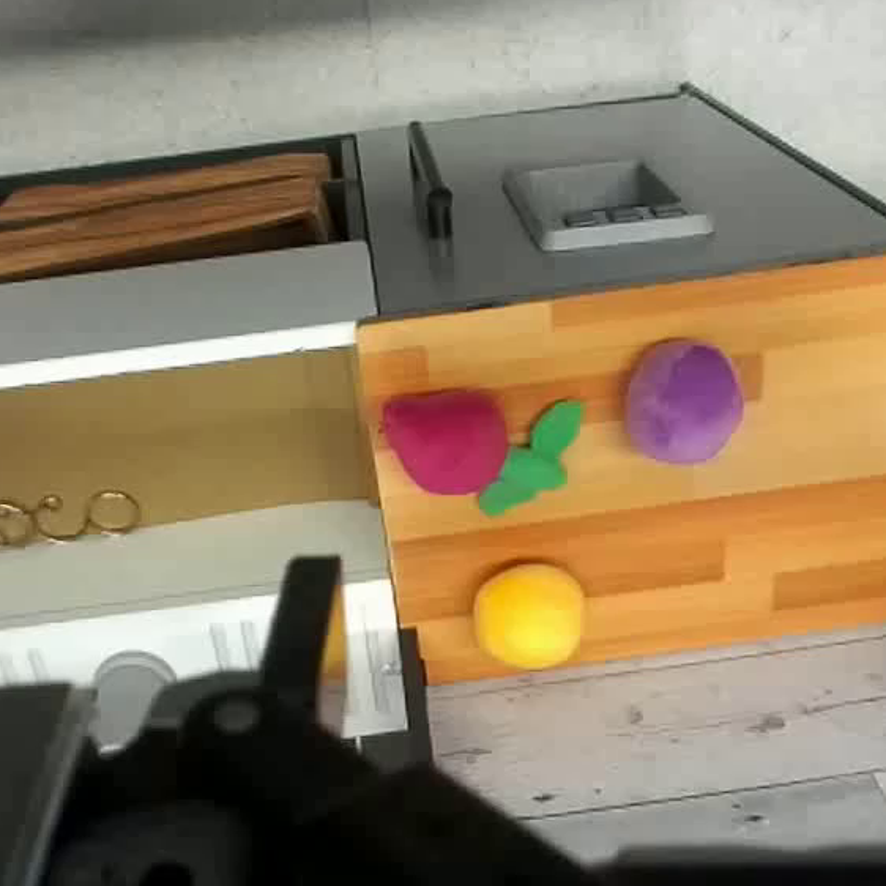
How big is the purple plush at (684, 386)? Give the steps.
Actual size ≈ 6.8 cm
Edge pixels: (684, 339), (684, 462)
Size in the image = 462 − 339 = 123 px
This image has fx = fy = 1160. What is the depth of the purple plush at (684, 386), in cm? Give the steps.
Distance = focal length × actual size / size in the image = 1160 × 6.8 / 123 = 64.1 cm
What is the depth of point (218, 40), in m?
1.078
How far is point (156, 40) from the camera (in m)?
1.071
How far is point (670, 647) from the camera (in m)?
0.741
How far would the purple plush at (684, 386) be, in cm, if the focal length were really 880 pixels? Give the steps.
Distance = focal length × actual size / size in the image = 880 × 6.8 / 123 = 48.7 cm
